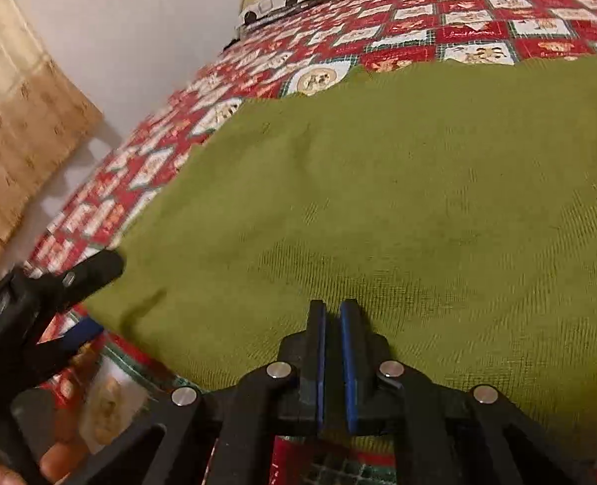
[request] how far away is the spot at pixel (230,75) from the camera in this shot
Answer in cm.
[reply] 57.6 cm
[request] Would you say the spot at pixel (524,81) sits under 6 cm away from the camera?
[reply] no
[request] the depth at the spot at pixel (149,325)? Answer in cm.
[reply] 15.1 cm
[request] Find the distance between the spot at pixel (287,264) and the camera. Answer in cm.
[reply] 14.2 cm
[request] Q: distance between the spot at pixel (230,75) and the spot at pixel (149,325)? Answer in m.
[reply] 0.589 m
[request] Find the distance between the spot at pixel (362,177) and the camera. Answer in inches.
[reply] 6.1 in
